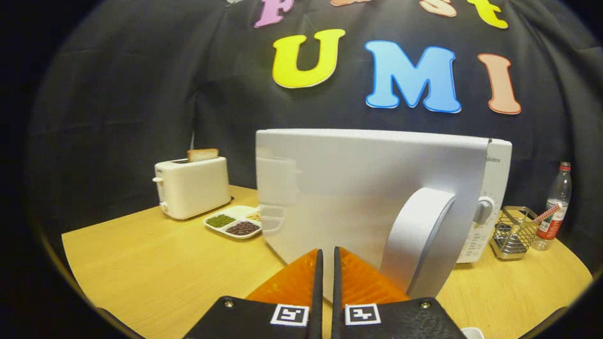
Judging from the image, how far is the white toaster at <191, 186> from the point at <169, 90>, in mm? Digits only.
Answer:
678
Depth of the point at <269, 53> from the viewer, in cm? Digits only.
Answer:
78.5
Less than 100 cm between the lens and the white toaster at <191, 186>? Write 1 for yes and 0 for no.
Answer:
1
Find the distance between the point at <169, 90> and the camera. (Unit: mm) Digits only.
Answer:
807
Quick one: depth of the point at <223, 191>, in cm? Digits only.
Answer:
60.5
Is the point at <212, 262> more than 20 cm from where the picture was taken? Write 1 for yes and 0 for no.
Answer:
1
